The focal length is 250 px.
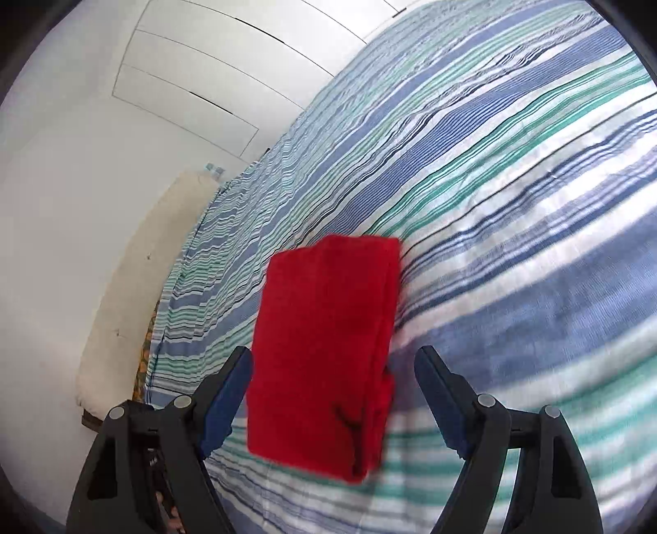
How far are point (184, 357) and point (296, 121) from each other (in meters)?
1.212

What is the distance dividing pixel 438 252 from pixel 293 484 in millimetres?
230

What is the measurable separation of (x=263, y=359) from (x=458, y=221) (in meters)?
0.224

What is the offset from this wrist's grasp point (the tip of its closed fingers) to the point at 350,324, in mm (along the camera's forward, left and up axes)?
(53, -13, 5)

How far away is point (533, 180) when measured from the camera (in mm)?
113

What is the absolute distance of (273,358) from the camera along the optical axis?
0.239m

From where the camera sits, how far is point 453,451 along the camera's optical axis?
9.8cm

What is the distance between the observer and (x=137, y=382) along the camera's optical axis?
771 mm

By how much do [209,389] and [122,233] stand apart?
5.337 feet

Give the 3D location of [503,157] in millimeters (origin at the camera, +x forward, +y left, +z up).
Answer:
(136, -125, 90)

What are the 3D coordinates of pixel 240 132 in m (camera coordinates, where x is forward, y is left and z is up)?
(1.852, 0.809, 1.315)

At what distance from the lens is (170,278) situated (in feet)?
3.348

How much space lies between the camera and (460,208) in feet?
0.526

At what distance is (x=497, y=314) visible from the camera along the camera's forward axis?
0.115 metres

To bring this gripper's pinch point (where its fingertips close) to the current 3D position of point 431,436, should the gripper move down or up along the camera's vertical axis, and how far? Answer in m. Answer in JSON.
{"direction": "down", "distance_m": 0.049}

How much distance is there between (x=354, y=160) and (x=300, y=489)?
40.5 cm

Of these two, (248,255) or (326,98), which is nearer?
(248,255)

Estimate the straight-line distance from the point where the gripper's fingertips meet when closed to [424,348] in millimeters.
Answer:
48

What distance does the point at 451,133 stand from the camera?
0.616 feet

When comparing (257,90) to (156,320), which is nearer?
(156,320)

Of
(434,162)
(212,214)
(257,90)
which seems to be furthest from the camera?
(257,90)

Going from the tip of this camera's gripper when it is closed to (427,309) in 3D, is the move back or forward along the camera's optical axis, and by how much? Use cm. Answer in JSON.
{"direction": "forward", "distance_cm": 2.9}

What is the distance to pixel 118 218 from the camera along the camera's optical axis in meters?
1.126

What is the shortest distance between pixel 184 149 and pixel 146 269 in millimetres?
1290

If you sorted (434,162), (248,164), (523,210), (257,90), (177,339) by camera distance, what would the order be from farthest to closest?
(248,164)
(257,90)
(177,339)
(434,162)
(523,210)

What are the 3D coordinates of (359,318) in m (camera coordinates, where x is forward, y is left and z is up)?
(0.180, -0.020, -0.027)

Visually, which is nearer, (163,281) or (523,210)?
(523,210)
